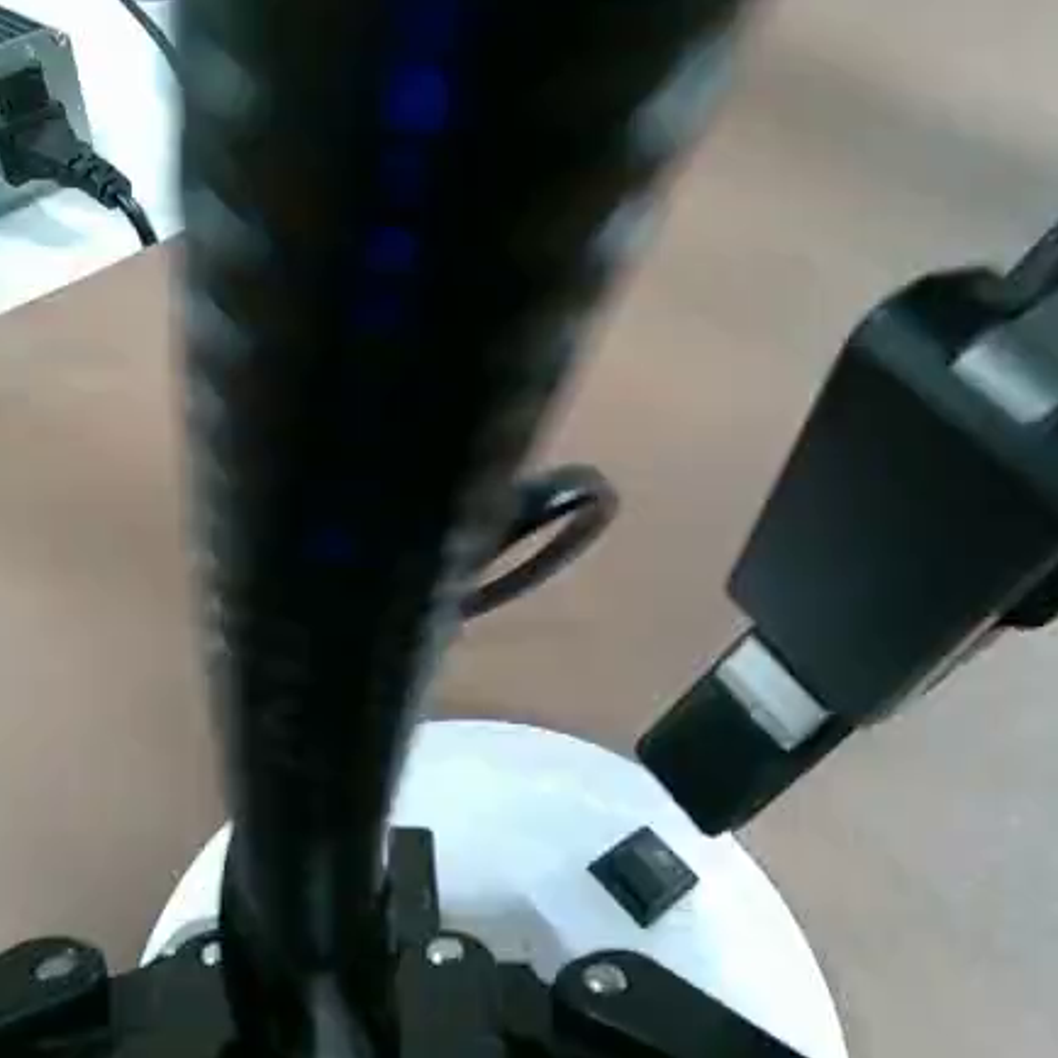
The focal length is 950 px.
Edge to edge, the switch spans 1.6 cm.
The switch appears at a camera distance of 19.9 cm.
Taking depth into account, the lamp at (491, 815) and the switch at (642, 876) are 3.4 cm apart.
